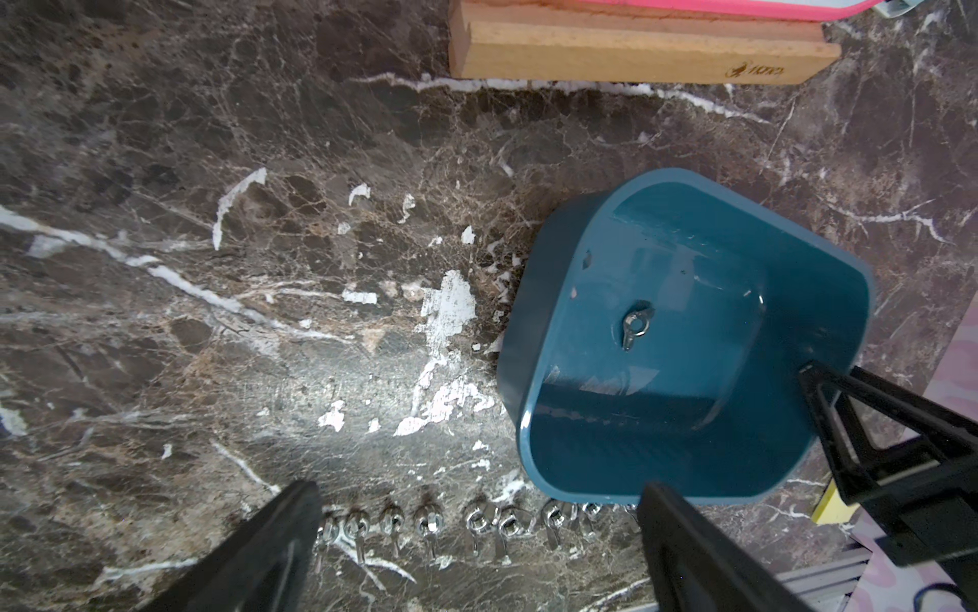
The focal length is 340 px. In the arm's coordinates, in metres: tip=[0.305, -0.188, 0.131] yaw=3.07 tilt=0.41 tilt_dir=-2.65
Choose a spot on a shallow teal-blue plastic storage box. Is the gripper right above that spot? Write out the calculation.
Shallow teal-blue plastic storage box: at (687, 411)
Spot straight below the gripper: (409, 346)
Offset right in the image ~ 0.228 m
Offset up in the image ~ -0.081 m
Image right, in the arm's axes = (cos(yaw), sin(yaw)) = (cos(3.07), sin(3.07)) = (-0.997, 0.072)
Image up, in the arm's axes = (-sin(yaw), cos(yaw)) = (-0.072, -0.997)
Move = offset right * image right + offset up * image up = 0.228 * (-0.997, 0.072) + (-0.081) * (-0.072, -0.997) = (-0.221, 0.097) m
Target = tip + move = (0.305, -0.188) + (-0.221, 0.097) = (0.084, -0.091) m
Length of the move = sqrt((-0.221)**2 + 0.097**2) = 0.241 m
Lined up (within 0.02 m)? 0.241 >= 0.02, so no
